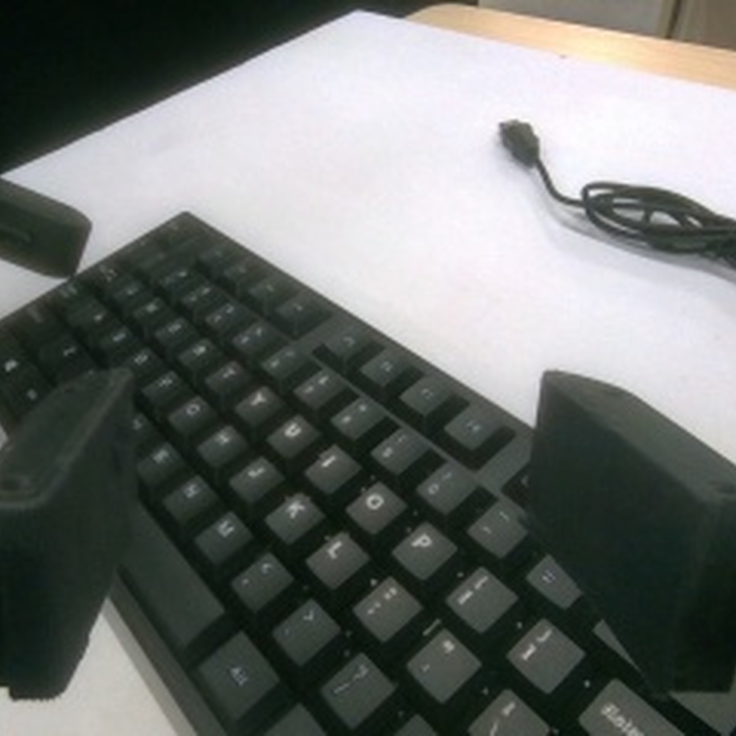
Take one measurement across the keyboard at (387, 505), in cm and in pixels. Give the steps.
Real size ≈ 12.8 cm
Opposite edges: (152, 660), (519, 420)
Apparent size = √((519 − 152)² + (660 − 420)²) = 439 px
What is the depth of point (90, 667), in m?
0.20
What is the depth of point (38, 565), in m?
0.07
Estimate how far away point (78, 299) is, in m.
0.29
